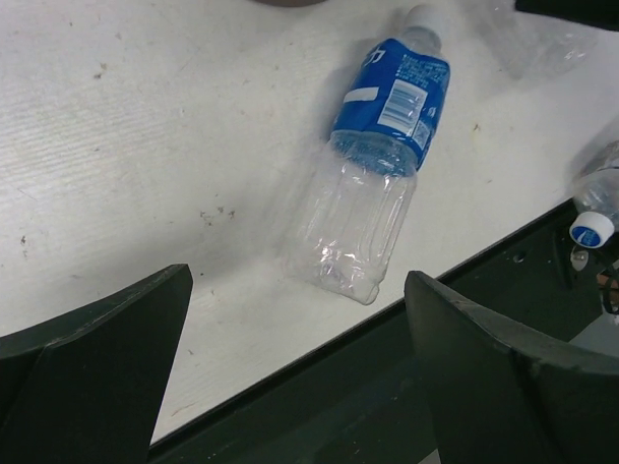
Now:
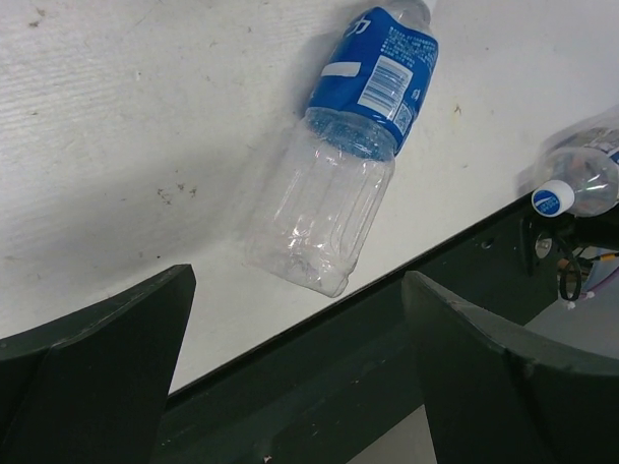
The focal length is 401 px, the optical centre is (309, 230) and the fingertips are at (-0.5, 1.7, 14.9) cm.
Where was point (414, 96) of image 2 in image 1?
[430, 113]
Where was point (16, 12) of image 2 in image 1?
[84, 67]
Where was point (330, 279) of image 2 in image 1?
[362, 286]
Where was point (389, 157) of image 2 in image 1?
[411, 171]
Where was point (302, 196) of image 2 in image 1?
[331, 211]
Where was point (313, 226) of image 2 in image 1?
[343, 237]
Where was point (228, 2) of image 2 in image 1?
[257, 45]
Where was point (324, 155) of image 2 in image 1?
[350, 171]
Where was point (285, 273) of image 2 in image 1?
[318, 281]
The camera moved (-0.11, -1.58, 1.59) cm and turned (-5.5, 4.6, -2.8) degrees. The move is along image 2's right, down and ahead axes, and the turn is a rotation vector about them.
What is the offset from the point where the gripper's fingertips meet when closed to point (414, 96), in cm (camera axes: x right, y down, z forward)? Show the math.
Same point in image 1: (430, 113)
Lens distortion: small
With the camera's turn undone = (430, 113) rotated by (5.5, -4.6, 2.8) degrees = (405, 78)
Parallax in y = 78 − 96 = -18 px
Pixels from centre = 78 − 230 = -152 px
Depth = (focal length × move down − pixels from centre × move ahead) ÷ parallax = (401 × (-1.58) − (-152) × 1.59) ÷ (-18) = (-633.58 − (-241.68)) ÷ (-18) = -391.9 ÷ (-18) = 21.8 cm
Right of the camera = (x − centre x) × depth ÷ focal length = (414 − 309) × 21.8 ÷ 401 = 5.7 cm
Down from the camera = (y − centre y) × depth ÷ focal length = (96 − 230) × 21.8 ÷ 401 = -7.3 cm
Offset = (right, down, depth) − fingertips = (5.7, -7.3, 21.8) − (-0.5, 1.7, 14.9) = (6.2, -9.0, 6.9) cm
Between the fingers? no
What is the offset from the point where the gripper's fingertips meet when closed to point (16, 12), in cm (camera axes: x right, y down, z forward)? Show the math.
Same point in image 1: (84, 67)
Lens distortion: small, but the point shifts too little to triangulate reliably
Estimated depth ≈ 18.2 cm
Right of the camera ≈ -13.5 cm
Down from the camera ≈ -10.0 cm
Offset = (right, down, depth) − fingertips = (-13.5, -10.0, 18.2) − (-0.5, 1.7, 14.9) = (-13.0, -11.7, 3.3) cm
Between the fingers? no
